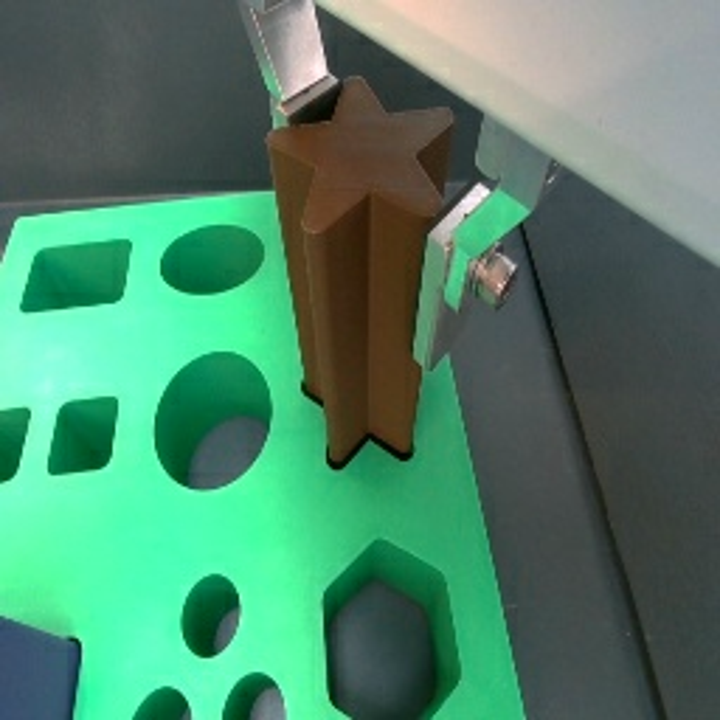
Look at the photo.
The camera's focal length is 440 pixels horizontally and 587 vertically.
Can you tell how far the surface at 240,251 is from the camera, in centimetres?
I'd say 25.9 centimetres.
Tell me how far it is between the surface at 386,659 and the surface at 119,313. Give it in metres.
approx 0.182 metres
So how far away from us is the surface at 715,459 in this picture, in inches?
It's roughly 7.8 inches from the lens.
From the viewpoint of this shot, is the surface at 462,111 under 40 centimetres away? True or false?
True
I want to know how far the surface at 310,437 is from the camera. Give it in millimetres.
That's 194 millimetres.
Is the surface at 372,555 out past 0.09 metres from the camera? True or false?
True
